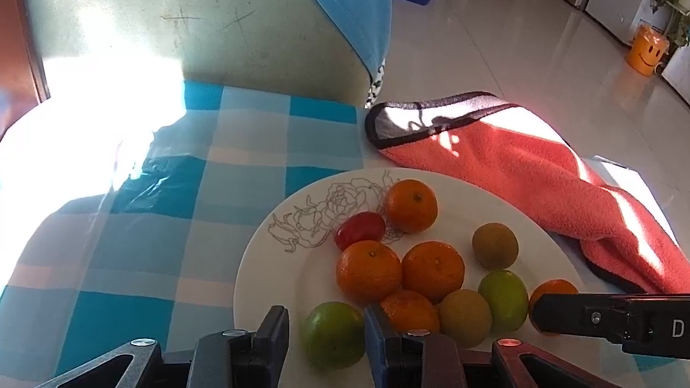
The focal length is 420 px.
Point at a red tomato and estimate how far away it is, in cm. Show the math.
Position in the image: (359, 227)
Opposite edges: (335, 235), (385, 222)
Size in pixels = √((385 − 335)² + (235 − 222)²) = 52 px
Actual size ≈ 2.9 cm
Depth = focal length × actual size / size in pixels = 420 × 2.9 / 52 = 23.4 cm
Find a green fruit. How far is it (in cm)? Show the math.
Position in the image: (334, 334)
Opposite edges: (328, 302), (338, 369)
Size in pixels = √((338 − 328)² + (369 − 302)²) = 68 px
Actual size ≈ 3.0 cm
Depth = focal length × actual size / size in pixels = 420 × 3.0 / 68 = 18.5 cm
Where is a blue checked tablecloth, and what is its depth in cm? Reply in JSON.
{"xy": [105, 265], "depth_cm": 20.8}
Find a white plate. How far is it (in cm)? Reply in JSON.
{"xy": [261, 270], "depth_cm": 20.7}
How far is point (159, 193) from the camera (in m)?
0.250
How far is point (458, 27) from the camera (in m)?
1.442
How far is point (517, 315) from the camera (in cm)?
19.4
